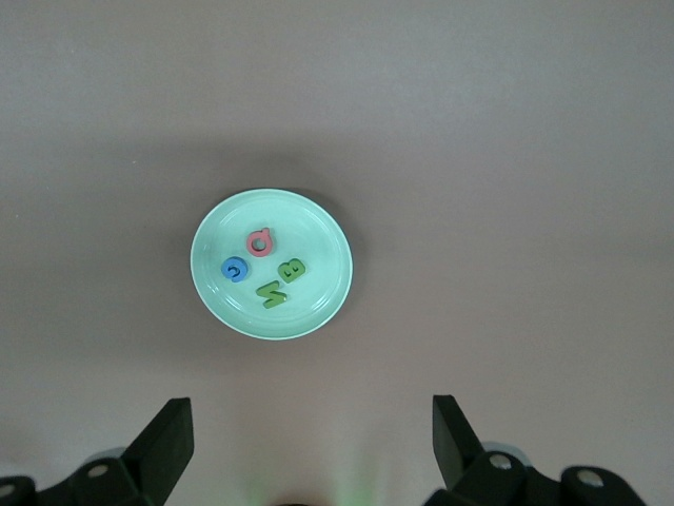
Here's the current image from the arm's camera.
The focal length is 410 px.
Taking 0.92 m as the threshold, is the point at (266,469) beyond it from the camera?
no
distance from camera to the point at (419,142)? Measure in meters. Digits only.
0.476
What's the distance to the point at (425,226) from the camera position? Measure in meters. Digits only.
0.508
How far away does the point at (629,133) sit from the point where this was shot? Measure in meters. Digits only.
0.469
